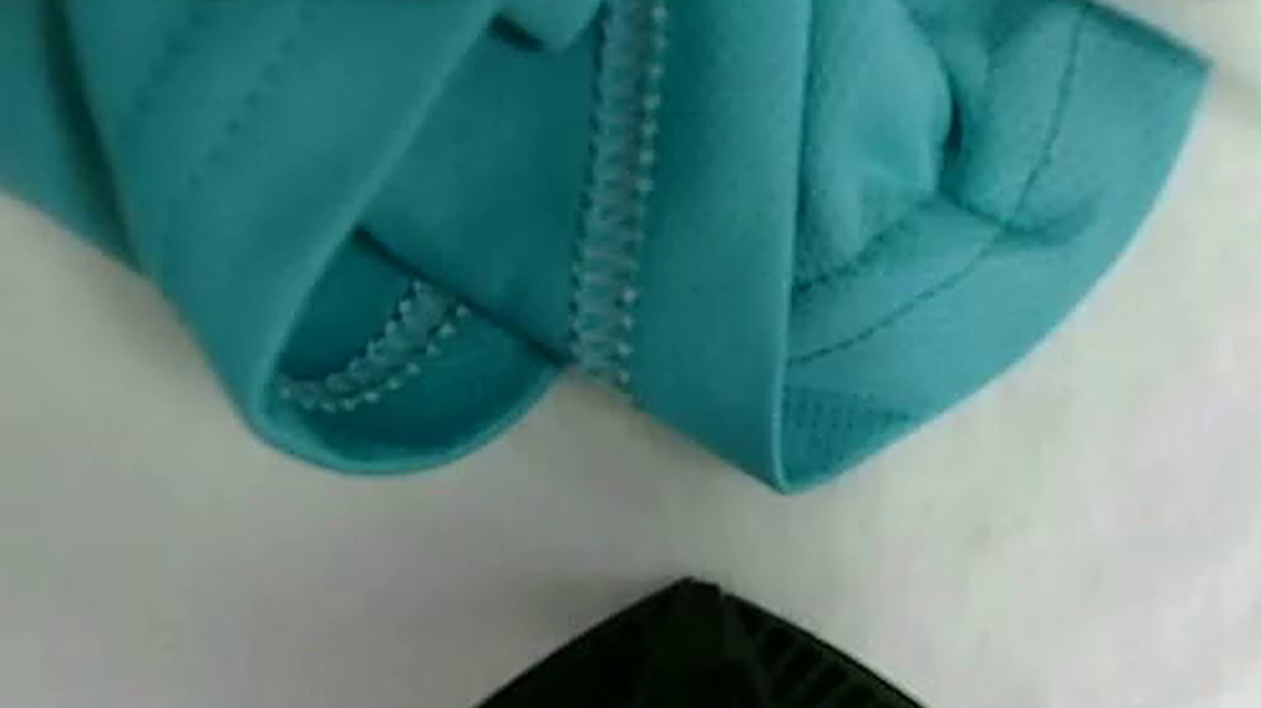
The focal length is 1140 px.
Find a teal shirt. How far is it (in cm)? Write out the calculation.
Position in the image: (785, 163)
Edge pixels: (111, 250), (1189, 117)
Apparent size = √((1189 - 111)² + (250 - 117)²) = 1086 px
True size ≈ 9.3 cm
Depth = focal length · true size / apparent size = 1140 · 9.3 / 1086 = 9.8 cm
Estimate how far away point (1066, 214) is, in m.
0.101
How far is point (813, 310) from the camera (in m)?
0.102
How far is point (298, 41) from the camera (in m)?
0.081
